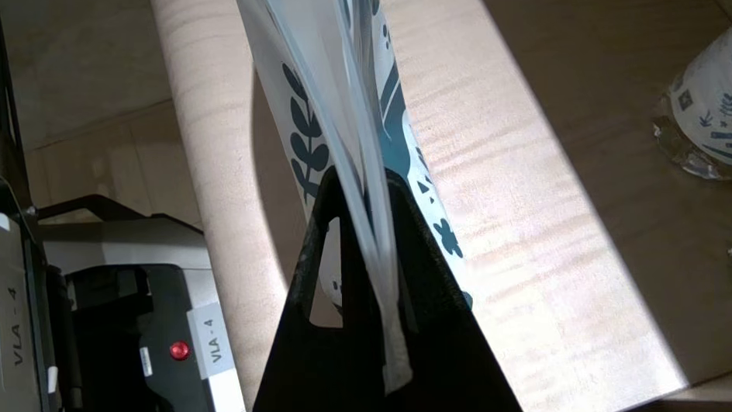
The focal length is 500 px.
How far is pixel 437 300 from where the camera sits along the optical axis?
82mm

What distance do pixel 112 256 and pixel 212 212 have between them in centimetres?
56.9

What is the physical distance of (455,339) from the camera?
0.077m

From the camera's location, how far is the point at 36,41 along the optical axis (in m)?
1.177

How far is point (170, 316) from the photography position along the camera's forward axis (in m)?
0.730

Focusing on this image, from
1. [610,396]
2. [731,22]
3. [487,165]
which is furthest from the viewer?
[731,22]

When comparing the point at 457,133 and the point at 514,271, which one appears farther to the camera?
the point at 457,133

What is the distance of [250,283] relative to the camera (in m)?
0.259

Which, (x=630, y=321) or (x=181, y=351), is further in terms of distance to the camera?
(x=181, y=351)

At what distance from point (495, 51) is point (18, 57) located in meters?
1.291

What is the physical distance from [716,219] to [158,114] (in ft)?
3.557

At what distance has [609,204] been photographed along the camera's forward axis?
0.290m

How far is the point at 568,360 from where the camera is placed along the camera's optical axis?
0.844 feet

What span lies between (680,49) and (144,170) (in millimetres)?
1008

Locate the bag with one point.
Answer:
(324, 67)

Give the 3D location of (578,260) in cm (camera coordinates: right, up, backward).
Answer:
(11.2, -2.8, -27.6)

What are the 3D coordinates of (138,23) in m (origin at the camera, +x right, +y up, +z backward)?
(-0.571, 0.459, -1.200)

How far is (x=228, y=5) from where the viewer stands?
1.031ft
